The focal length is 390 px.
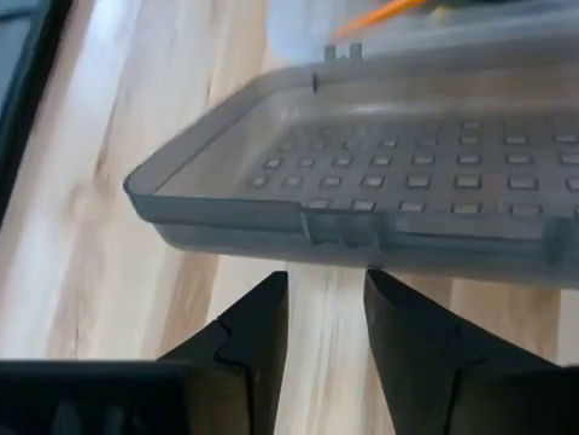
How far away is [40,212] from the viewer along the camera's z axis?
1.028 feet

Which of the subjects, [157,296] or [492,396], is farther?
[157,296]

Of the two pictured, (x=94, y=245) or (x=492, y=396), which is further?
(x=94, y=245)

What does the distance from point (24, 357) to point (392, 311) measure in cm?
30.6

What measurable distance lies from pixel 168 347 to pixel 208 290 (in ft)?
0.141

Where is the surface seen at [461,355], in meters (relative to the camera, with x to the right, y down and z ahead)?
(0.027, 0.022, 0.060)

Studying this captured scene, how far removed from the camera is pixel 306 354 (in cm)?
20.3

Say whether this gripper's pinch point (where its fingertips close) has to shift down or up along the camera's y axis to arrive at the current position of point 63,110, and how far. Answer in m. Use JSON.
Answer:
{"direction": "up", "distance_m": 0.111}

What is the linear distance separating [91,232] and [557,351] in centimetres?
29.0

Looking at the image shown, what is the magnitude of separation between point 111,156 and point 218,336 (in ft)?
0.878

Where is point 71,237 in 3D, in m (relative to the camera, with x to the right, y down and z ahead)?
(-0.163, 0.015, 0.293)

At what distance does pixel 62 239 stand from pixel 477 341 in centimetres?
30.9

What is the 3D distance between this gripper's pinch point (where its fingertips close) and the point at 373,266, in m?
0.014

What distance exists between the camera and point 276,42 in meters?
0.256

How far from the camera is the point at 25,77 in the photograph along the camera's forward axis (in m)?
0.344

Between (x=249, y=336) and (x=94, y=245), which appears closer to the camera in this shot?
(x=249, y=336)

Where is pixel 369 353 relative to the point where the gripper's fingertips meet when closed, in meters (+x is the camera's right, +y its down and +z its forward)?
(0.028, 0.046, 0.082)

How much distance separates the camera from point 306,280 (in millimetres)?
213

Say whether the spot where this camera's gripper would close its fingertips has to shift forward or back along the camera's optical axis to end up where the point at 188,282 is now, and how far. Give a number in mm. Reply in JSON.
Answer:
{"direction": "forward", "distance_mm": 133}

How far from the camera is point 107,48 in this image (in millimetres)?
331

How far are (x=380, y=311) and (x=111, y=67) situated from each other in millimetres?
322

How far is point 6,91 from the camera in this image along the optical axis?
0.349 metres

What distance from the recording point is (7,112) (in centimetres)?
33.9

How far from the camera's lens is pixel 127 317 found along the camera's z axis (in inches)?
10.03

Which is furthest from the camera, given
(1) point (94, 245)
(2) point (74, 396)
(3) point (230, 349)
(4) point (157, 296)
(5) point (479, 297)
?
(1) point (94, 245)

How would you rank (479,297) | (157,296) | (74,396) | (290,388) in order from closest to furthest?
(74,396), (479,297), (290,388), (157,296)

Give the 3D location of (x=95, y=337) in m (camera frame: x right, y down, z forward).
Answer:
(-0.130, 0.081, 0.261)
